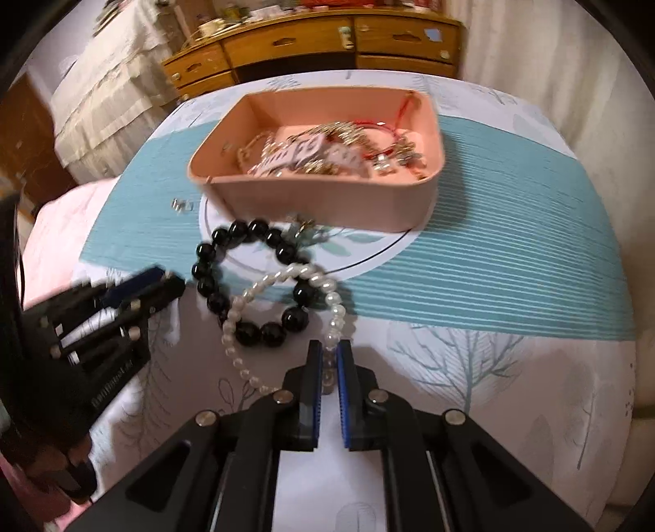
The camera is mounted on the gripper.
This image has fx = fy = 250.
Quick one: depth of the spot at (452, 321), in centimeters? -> 13.3cm or so.
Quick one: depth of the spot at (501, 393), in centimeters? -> Depth: 11.1cm.
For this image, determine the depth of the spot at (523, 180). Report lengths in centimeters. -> Depth: 16.5cm.
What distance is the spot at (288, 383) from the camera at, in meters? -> That's 0.087m.
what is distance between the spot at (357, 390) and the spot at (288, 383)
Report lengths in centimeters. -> Somewhere around 2.6cm.
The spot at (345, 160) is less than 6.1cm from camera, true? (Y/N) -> N
